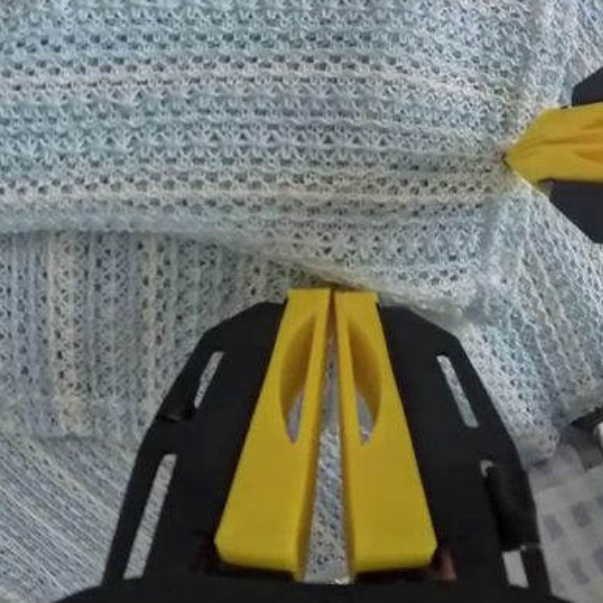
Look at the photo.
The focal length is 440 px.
The light blue knit sweater at [179, 42] is how far from the camera in metres?
0.188
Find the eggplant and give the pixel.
not visible
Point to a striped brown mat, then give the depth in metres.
striped brown mat not found
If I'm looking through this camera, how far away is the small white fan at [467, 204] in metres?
small white fan not found
